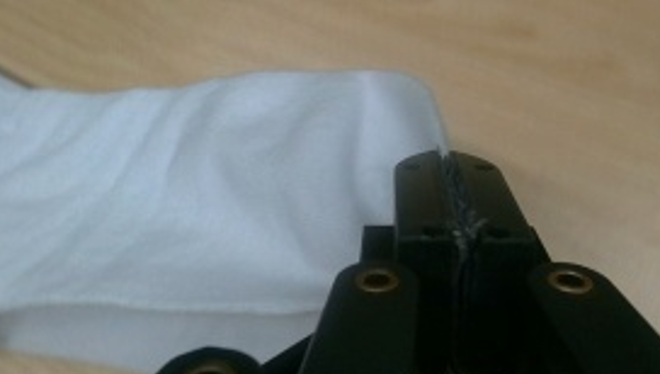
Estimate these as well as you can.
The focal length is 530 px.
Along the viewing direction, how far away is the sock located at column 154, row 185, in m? around 0.205 m
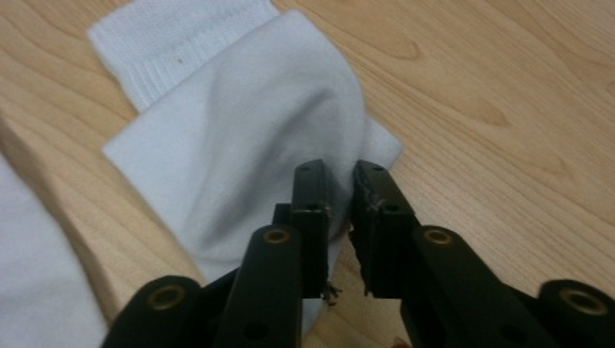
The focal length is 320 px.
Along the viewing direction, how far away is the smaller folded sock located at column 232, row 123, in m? around 0.099 m
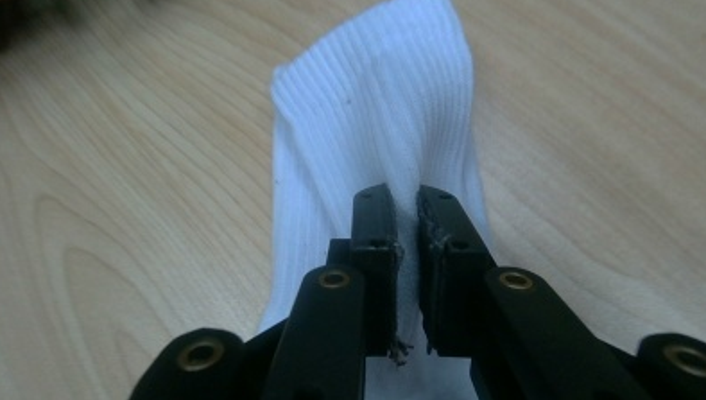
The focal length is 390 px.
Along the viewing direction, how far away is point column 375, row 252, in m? around 0.076 m
